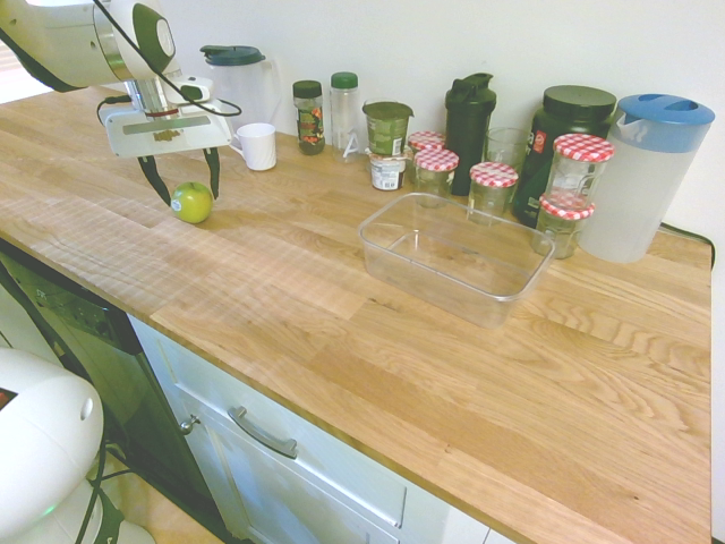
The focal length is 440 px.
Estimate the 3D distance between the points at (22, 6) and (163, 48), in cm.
15.3
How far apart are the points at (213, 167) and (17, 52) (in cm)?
30.3
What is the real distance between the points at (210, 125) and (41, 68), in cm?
23.5
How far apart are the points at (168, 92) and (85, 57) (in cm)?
13.2
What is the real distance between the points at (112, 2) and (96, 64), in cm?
7.9
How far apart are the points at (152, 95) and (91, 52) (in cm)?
12.1
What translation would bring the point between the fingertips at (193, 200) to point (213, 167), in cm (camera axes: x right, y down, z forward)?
5.1, -5.2, -3.9
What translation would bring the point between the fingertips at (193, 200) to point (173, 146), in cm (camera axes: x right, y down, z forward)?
-0.5, -7.8, -7.3
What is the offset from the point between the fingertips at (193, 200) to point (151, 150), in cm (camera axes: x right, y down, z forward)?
-4.2, -7.2, -7.5
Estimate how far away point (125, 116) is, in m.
0.714
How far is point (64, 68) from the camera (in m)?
0.567
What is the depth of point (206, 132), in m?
0.744
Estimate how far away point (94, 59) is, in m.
0.567
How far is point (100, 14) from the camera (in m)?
0.554
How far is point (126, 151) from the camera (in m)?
0.744
